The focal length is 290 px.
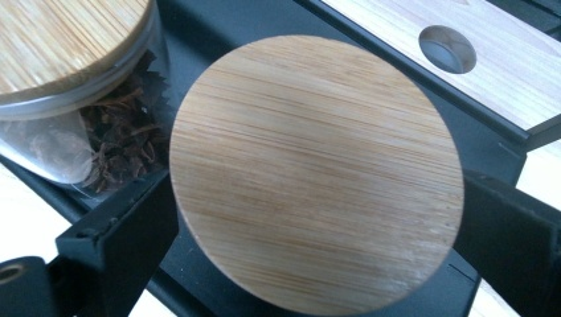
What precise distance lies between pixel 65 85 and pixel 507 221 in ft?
0.339

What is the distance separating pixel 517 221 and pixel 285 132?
0.180 feet

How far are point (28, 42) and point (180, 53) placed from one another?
11.7cm

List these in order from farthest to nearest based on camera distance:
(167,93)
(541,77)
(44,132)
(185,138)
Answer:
(541,77), (167,93), (44,132), (185,138)

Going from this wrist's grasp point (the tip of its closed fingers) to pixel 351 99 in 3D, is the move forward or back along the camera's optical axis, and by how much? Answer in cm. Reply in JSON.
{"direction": "back", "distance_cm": 4.1}

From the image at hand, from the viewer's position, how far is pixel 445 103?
19.0 centimetres

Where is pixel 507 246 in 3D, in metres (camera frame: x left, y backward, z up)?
(-0.052, -0.066, -0.020)

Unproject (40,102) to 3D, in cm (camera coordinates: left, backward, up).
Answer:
(5.2, -6.2, 1.2)

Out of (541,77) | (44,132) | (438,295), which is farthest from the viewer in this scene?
(541,77)

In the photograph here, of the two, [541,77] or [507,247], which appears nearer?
[507,247]

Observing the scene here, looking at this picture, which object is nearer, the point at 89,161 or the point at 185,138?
the point at 185,138

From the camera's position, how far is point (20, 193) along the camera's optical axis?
14.1 cm

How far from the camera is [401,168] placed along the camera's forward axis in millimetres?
66

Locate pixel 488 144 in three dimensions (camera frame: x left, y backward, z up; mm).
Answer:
(-133, -182, 9)

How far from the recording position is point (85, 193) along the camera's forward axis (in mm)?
126

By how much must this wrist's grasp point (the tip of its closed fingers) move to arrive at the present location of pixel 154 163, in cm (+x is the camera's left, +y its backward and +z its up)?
(6.0, -0.5, 0.5)

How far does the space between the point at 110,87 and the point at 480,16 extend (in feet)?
1.010

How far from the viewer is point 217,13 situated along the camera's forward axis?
19.0cm

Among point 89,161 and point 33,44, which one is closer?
point 33,44

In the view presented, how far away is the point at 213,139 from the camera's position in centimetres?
6.1

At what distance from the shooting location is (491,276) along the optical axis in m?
0.071

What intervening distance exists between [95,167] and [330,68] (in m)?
0.093

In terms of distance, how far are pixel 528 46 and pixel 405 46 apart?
0.122m

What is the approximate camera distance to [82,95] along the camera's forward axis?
0.070 metres

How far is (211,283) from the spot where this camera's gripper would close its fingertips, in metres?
0.064

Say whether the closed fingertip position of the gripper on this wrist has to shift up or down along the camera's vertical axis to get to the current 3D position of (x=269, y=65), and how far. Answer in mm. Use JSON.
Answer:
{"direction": "up", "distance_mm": 29}

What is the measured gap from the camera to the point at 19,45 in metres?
0.061
